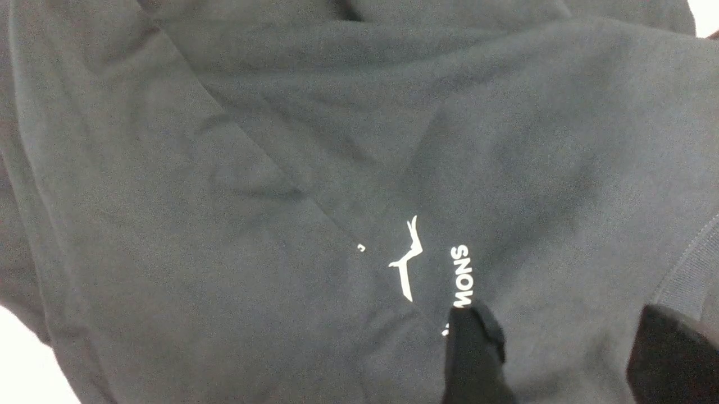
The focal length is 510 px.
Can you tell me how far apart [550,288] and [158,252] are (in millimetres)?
235

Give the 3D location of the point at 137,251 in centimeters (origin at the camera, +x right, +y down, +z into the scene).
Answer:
(-14.7, 2.6, 32.4)

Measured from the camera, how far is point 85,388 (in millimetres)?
300

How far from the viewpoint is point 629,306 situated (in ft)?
0.870

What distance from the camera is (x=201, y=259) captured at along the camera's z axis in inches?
12.47

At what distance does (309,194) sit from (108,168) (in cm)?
13.9

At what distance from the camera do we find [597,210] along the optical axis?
0.272 m

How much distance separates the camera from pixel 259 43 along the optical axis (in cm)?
33.4

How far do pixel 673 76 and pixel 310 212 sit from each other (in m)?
0.225

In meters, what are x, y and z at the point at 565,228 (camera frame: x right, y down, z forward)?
(0.104, 0.009, 0.273)

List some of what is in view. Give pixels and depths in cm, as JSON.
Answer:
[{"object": "ribbed collar", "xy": [687, 269], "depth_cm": 26.8}]

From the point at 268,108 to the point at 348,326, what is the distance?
5.58 inches

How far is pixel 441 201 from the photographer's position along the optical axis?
295 millimetres

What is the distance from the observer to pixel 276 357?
296 millimetres

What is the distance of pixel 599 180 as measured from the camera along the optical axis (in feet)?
0.911
